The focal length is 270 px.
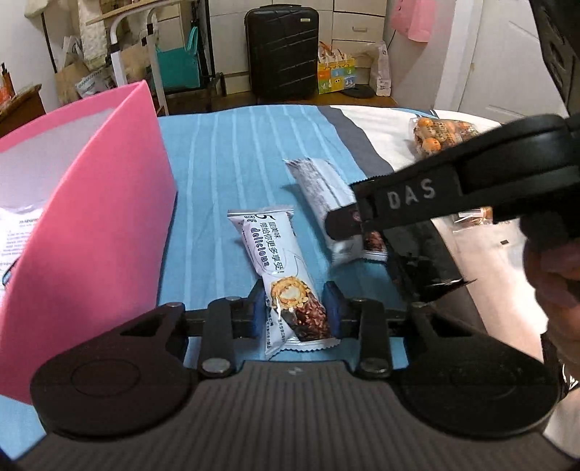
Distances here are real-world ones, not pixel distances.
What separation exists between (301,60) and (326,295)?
1.371m

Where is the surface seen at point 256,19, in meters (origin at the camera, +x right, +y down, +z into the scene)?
(-0.173, -0.955, 0.989)

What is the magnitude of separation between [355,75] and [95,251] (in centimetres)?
171.6

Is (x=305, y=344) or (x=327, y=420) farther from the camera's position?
(x=305, y=344)

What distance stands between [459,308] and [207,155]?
274 mm

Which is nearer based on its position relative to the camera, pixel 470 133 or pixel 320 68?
pixel 470 133

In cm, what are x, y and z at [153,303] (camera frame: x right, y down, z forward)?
(-9.2, 5.2, 15.7)

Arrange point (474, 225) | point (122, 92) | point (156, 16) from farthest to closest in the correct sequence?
point (156, 16)
point (474, 225)
point (122, 92)

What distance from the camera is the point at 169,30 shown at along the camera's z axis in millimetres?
1126

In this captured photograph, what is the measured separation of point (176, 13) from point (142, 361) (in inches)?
66.75

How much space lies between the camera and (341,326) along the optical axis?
0.101m

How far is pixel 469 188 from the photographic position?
0.059 meters

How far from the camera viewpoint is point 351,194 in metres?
0.185

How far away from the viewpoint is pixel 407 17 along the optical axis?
3.087 feet

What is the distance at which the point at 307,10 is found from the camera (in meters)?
1.004

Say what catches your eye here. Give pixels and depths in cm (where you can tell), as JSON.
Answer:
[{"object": "black suitcase", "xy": [282, 50], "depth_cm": 113.5}, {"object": "white door", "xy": [508, 54]}]

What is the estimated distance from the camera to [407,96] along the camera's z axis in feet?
4.249

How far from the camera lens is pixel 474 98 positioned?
3.271 feet
